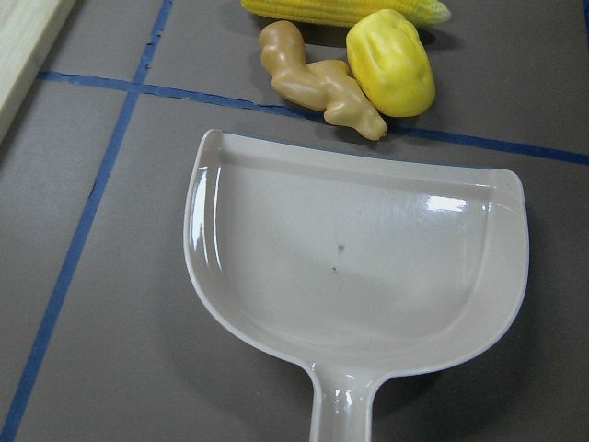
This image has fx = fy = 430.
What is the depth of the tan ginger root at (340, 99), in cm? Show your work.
Actual size ≈ 13.0 cm
Endpoints: (259, 38), (385, 133)
Size in pixels = sqrt((385 - 259)^2 + (133 - 38)^2) = 158 px
Distance = focal length * actual size / size in pixels = 430 * 13.0 / 158 = 35.4 cm
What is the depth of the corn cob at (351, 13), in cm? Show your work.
Actual size ≈ 17.1 cm
Endpoints: (253, 13), (450, 13)
Size in pixels = 450 - 253 = 197 px
Distance = focal length * actual size / size in pixels = 430 * 17.1 / 197 = 37.3 cm
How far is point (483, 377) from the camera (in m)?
0.286
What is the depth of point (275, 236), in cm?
31.5
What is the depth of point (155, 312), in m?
0.296
